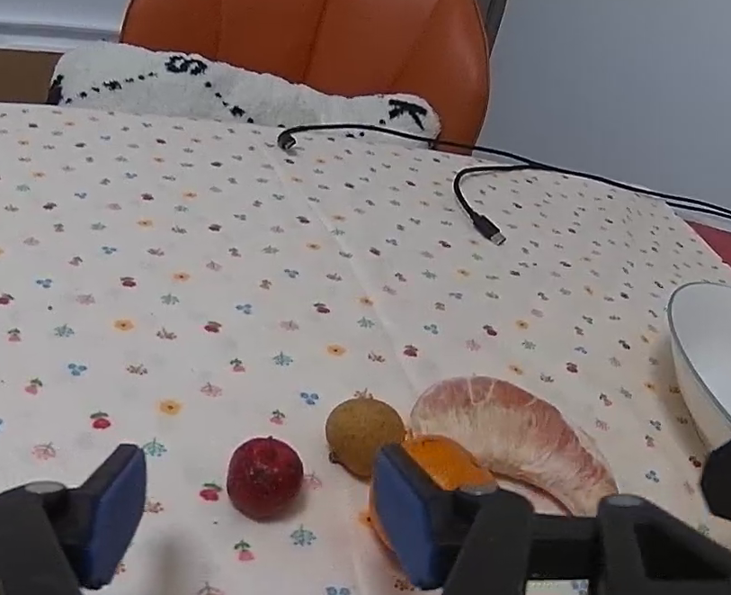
What distance separates pixel <689, 303> from the camera? (Unit: centimeters) Just the number. -> 35.7
Pixel <625, 466> is less than 50 centimetres from camera, true? Yes or no? -> Yes
which one is more distant pixel <725, 29> or pixel <347, 554> -> pixel <725, 29>
